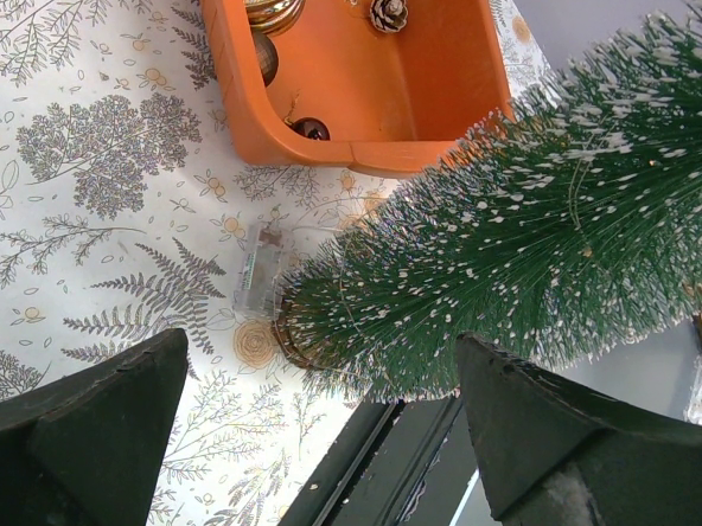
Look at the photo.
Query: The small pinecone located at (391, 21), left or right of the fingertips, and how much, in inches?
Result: My estimate is 2.7 in to the right.
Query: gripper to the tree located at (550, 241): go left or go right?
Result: It's right for the tree located at (550, 241).
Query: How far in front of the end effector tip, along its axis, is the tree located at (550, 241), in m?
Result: Close to 0.034 m.
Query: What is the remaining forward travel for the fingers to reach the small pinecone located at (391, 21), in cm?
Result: That'd be 42.9 cm.
